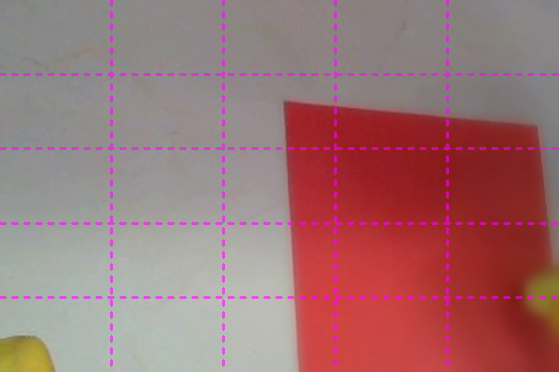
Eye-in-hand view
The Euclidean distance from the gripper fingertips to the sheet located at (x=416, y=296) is 204 mm.
